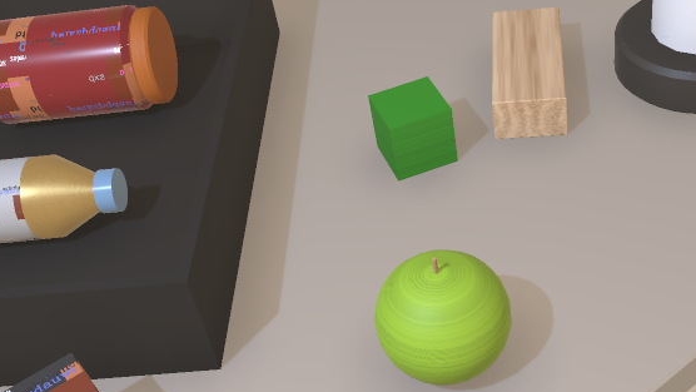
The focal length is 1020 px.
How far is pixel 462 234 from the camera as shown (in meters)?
0.665

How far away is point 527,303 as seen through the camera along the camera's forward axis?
1.999ft

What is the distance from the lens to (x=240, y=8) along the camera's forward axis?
788 mm

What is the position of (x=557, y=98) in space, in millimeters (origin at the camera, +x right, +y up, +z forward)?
(146, 68, 707)

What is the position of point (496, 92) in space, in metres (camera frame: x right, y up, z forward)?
(0.105, 0.074, 0.724)

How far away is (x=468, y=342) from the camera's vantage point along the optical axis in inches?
20.86

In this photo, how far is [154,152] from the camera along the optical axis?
788 millimetres

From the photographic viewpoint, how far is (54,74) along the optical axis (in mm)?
787

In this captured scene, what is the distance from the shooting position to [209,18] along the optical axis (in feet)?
2.901

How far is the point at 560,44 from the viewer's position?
0.756 meters

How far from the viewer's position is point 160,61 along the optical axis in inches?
31.78

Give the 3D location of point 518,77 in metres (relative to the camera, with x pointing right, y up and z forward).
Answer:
(0.123, 0.085, 0.733)
